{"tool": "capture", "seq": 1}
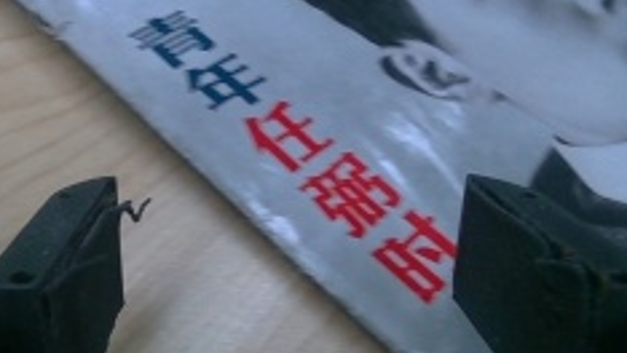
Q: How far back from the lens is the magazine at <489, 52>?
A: 16.3cm, roughly.
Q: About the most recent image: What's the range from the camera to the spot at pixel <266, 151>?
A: I'd say 13.2cm.
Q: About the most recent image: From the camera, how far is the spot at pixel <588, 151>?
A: About 15.0cm from the camera.
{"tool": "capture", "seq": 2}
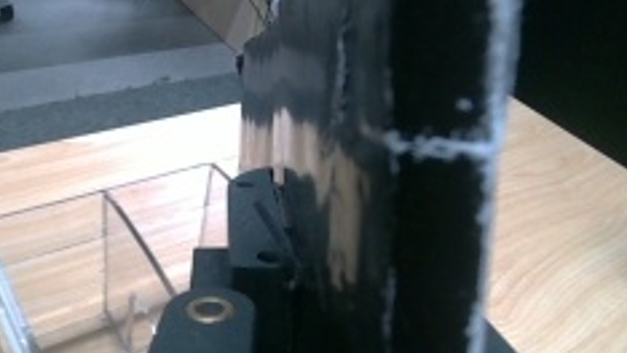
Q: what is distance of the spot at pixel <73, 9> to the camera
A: Somewhere near 205.5cm.
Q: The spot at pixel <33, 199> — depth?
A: The depth is 49.5cm.
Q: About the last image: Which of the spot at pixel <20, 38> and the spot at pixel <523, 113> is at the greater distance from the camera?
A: Probably the spot at pixel <20, 38>.
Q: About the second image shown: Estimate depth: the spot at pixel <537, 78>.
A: It's 162.7cm away.
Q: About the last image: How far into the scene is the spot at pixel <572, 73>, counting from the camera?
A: It's 153.4cm away.
